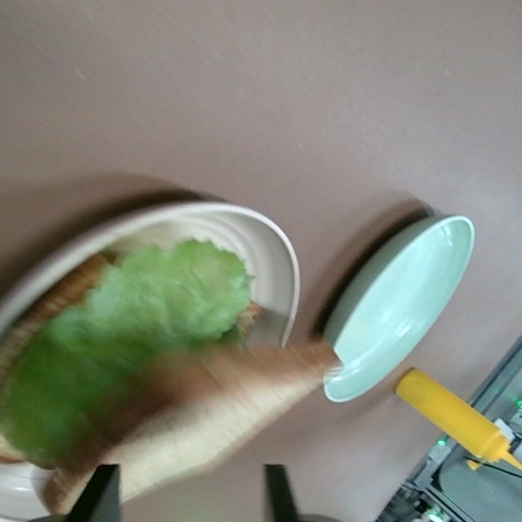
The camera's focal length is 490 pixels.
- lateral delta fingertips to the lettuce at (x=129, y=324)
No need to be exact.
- 25 millimetres left
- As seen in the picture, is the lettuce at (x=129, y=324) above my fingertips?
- yes
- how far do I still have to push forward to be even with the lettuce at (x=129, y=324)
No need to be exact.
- approximately 28 millimetres
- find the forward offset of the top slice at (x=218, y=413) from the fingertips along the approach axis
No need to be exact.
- approximately 25 millimetres
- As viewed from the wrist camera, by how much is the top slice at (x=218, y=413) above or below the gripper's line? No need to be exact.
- 18 millimetres up
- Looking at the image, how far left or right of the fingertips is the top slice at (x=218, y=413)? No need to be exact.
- 9 millimetres right
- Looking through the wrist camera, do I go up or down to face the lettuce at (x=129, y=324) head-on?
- up
